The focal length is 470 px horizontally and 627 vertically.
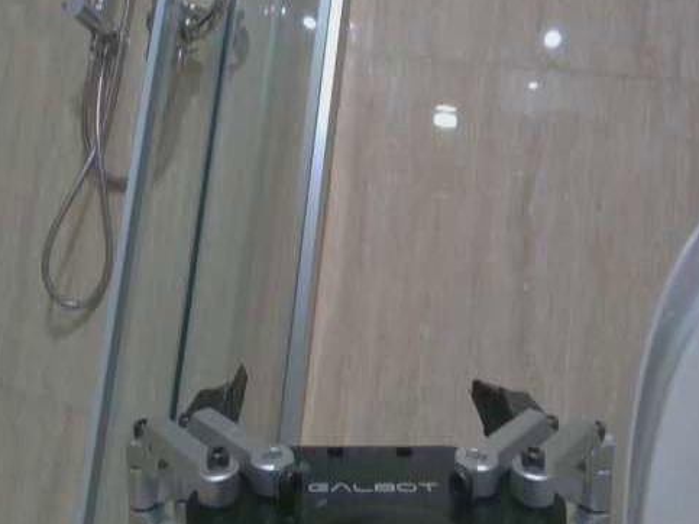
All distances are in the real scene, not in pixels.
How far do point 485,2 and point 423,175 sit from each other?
0.865 feet

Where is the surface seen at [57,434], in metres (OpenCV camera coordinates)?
(-0.572, 0.253, 0.915)

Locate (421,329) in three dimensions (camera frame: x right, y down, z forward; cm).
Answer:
(12.1, 8.5, 79.9)

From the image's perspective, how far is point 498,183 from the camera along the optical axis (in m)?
0.809

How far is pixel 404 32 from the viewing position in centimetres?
86.6

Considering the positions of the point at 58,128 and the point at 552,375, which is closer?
the point at 552,375

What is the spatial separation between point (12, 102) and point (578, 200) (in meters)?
1.207

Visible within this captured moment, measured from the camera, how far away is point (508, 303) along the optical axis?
2.563ft

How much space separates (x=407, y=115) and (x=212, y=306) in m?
0.480

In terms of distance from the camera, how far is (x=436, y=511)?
11.6 centimetres

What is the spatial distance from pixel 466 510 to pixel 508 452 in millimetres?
23

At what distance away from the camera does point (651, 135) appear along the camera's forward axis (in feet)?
2.529

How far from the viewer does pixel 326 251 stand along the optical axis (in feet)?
2.767

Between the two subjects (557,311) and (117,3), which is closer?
(557,311)

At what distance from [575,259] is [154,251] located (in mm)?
643

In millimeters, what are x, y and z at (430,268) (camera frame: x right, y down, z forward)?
(138, 8, 811)

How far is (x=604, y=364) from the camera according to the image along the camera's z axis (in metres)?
0.747

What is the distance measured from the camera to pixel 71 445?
90.8cm

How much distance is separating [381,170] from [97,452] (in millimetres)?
588

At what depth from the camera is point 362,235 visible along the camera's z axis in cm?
84.0

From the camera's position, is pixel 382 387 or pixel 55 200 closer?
pixel 382 387
